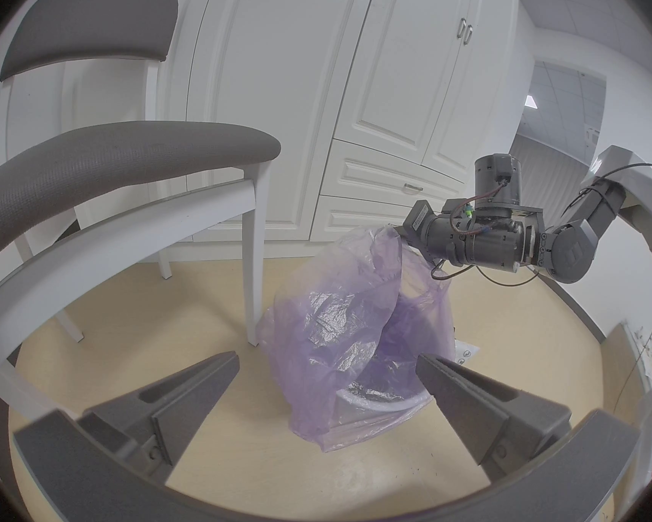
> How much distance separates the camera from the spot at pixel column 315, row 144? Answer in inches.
20.2 in
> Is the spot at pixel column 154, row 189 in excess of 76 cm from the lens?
no
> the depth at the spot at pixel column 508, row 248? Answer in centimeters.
15.5 cm
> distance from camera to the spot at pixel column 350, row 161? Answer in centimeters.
58.0 cm
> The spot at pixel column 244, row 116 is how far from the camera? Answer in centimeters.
40.2 cm
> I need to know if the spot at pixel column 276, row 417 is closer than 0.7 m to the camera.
yes
